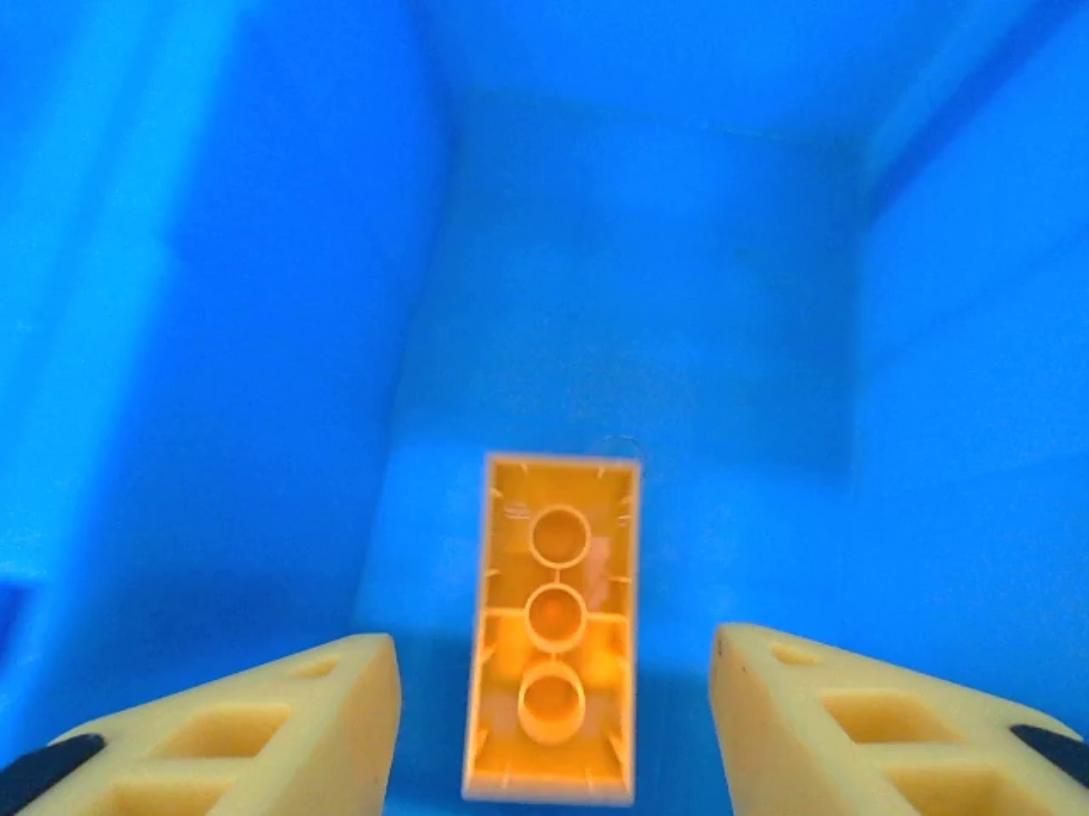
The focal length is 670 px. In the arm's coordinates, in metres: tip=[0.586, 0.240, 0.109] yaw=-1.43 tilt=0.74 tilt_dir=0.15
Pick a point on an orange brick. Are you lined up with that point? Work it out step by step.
Orange brick: at (557, 621)
Spot straight below the gripper: (556, 646)
Gap right in the image ≈ 0.001 m
Gap up in the image ≈ 0.005 m
Image right, in the arm's axes = (cos(yaw), sin(yaw)) = (cos(-1.43), sin(-1.43)) = (0.140, -0.990)
Image up, in the arm's axes = (-sin(yaw), cos(yaw)) = (0.990, 0.140)
Move = gap right * image right + gap up * image up = 0.001 * (0.140, -0.990) + 0.005 * (0.990, 0.140) = (0.005, 0.000) m
New position = tip + move = (0.586, 0.240) + (0.005, 0.000) = (0.591, 0.240) m
Length of the move = sqrt(0.005^2 + 0.000^2) = 0.005 m
Lined up (within 0.02 m)? 0.005 < 0.02, so yes
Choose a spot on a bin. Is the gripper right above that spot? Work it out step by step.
Bin: at (647, 255)
Spot straight below the gripper: (556, 646)
Gap right in the image ≈ 0.029 m
Gap up in the image ≈ 0.107 m
Image right, in the arm's axes = (cos(yaw), sin(yaw)) = (cos(-1.43), sin(-1.43)) = (0.140, -0.990)
Image up, in the arm's axes = (-sin(yaw), cos(yaw)) = (0.990, 0.140)
Move = gap right * image right + gap up * image up = 0.029 * (0.140, -0.990) + 0.107 * (0.990, 0.140) = (0.110, -0.014) m
New position = tip + move = (0.586, 0.240) + (0.110, -0.014) = (0.696, 0.226) m
Length of the move = sqrt(0.110^2 + (-0.014)^2) = 0.111 m
Lined up (within 0.02 m)? 0.111 >= 0.02, so no
